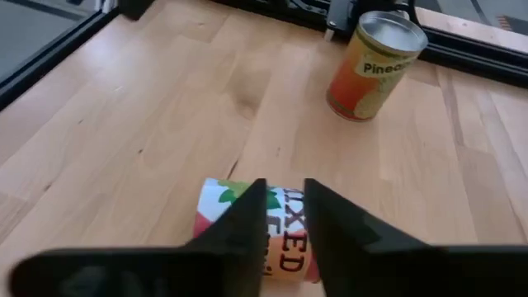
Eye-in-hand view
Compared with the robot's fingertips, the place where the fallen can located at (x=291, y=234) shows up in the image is lower.
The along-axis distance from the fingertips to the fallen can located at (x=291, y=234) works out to 37 mm.
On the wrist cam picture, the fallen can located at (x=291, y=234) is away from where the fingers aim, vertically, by 50 mm down.
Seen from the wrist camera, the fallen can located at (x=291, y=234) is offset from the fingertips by 6 mm to the right.
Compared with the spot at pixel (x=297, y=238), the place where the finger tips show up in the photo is higher.
